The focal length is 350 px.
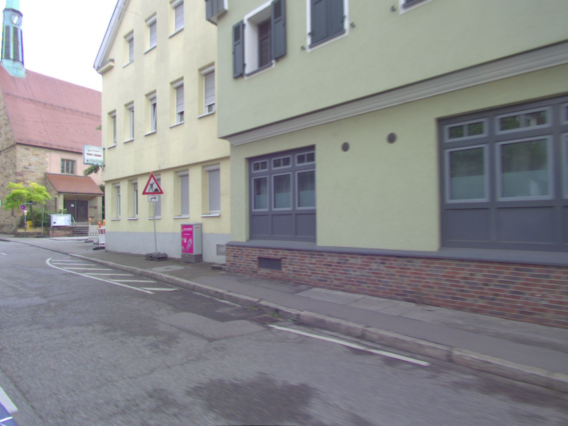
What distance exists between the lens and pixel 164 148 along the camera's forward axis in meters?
12.1

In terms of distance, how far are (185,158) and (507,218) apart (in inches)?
354

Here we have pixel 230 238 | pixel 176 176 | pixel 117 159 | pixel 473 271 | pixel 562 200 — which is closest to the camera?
pixel 562 200

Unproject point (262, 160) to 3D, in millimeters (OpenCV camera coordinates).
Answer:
(-546, -1242, 8634)

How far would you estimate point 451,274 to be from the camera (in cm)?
563

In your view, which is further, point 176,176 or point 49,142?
point 49,142

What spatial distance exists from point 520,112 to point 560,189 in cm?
115

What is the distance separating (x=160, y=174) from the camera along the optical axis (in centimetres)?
1234

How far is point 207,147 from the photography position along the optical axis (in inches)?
419

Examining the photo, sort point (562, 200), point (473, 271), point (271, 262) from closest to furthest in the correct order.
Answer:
point (562, 200) < point (473, 271) < point (271, 262)

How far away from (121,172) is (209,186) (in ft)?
17.0

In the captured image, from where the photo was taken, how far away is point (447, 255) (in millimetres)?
5631

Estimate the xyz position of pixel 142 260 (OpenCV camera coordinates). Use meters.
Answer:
(-4.94, 1.62, 12.00)

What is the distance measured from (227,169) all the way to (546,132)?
7.39 m

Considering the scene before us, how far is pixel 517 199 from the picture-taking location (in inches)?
205

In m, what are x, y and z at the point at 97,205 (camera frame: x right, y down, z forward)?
(-20.77, -0.85, 37.96)

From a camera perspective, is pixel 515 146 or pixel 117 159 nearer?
pixel 515 146

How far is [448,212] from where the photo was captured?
228 inches

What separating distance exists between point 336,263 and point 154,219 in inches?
324

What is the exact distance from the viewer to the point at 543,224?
5036 mm

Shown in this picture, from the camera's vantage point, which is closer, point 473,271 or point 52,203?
point 473,271

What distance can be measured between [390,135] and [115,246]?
41.5 feet

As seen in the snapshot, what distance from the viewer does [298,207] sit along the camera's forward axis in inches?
307
